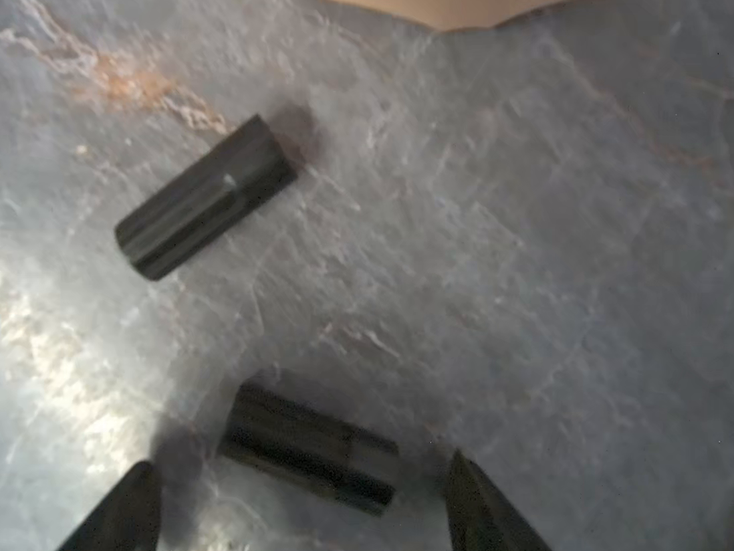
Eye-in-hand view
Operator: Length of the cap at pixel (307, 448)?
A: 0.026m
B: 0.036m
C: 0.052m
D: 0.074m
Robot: B: 0.036m
